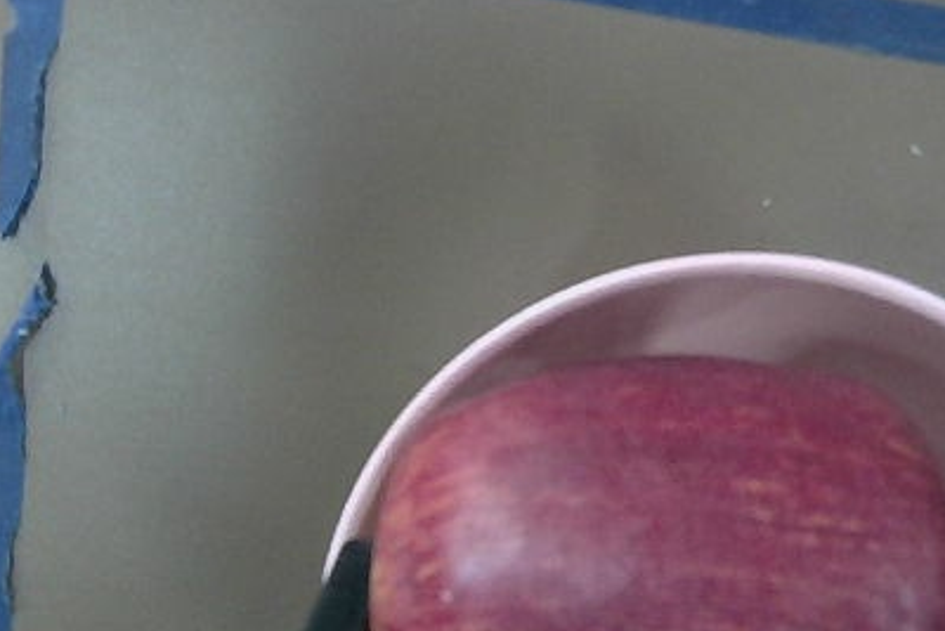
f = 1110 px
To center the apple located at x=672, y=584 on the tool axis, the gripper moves 0.001 m right and 0.019 m up.
